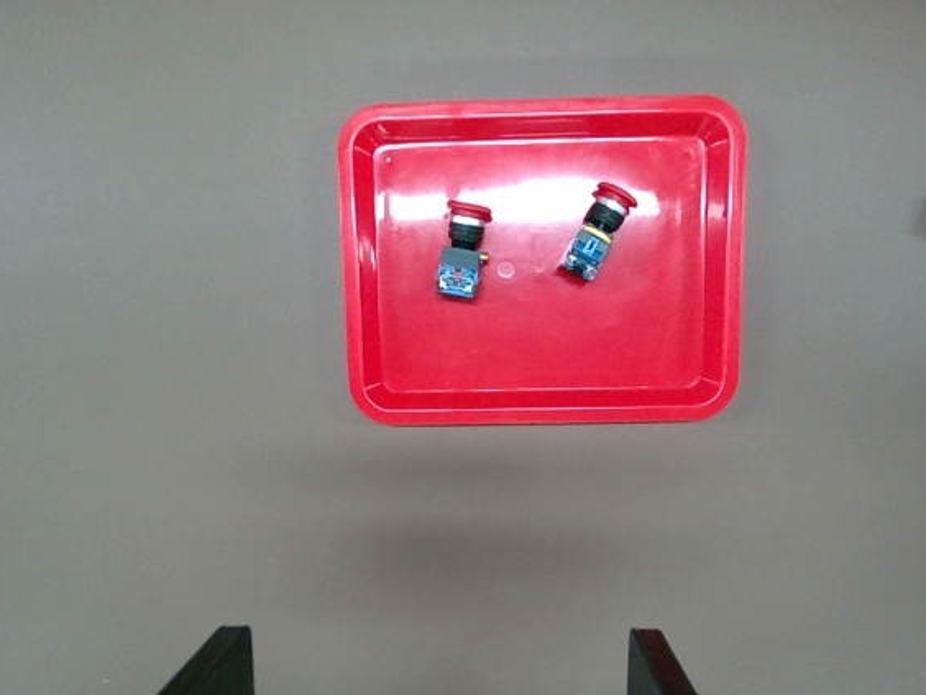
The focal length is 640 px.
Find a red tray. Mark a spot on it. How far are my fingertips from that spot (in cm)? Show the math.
Where the fingertips would meet: pixel (442, 642), depth ~ 16.4 cm
Red tray: pixel (636, 344), depth ~ 56.0 cm
Forward = object depth - fingertip depth = 56.0 - 16.4 = 39.6 cm
Right of the fingertips ~ 14.5 cm
Down from the fingertips ~ -11.3 cm
Distance = sqrt(forward**2 + right**2 + down**2) = sqrt(39.6**2 + 14.5**2 + (-11.3)**2) = 43.7 cm
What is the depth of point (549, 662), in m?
0.607
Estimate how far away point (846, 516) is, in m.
0.580
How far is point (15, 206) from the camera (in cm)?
55.6
